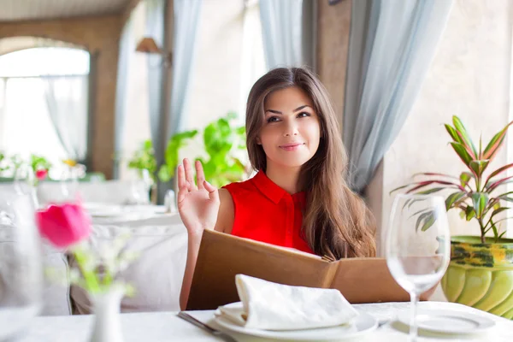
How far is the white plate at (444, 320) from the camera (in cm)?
100.9
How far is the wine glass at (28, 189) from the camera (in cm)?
305.5
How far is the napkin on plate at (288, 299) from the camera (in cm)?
91.7
